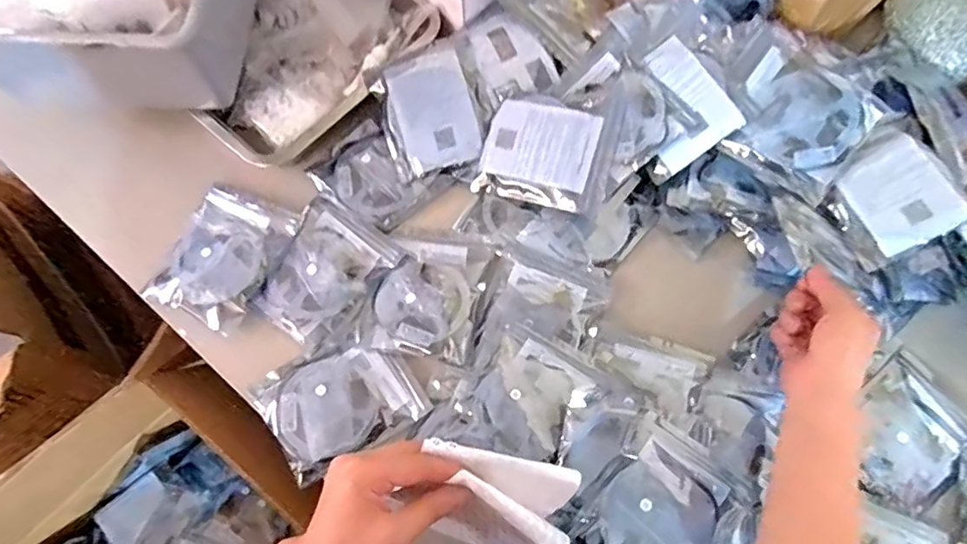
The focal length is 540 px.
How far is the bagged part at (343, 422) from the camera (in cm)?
54.4
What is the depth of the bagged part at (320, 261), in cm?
58.5
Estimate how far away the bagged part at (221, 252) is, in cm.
58.2
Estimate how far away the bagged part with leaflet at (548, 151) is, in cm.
59.4
